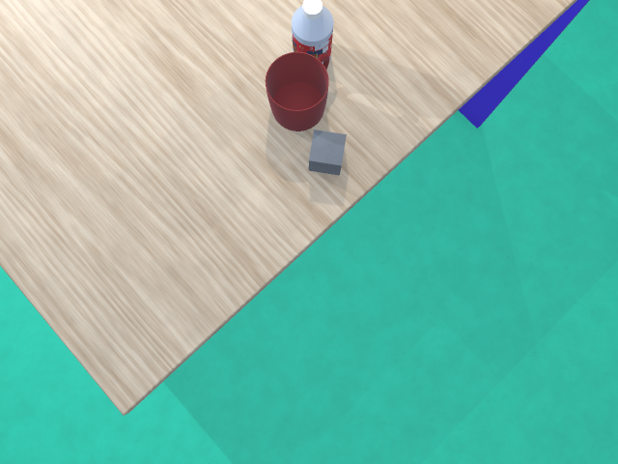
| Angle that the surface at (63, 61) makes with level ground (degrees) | 0 deg |
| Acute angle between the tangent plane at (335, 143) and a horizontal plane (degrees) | 0 deg |
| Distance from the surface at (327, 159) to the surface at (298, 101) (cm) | 14.1cm |
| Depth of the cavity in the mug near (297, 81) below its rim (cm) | 8.9cm |
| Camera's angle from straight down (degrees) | 10 deg |
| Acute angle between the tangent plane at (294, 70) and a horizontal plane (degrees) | 88 deg |
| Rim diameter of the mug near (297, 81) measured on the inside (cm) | 9.7cm |
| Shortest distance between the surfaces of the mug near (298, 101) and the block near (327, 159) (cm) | 2.0cm |
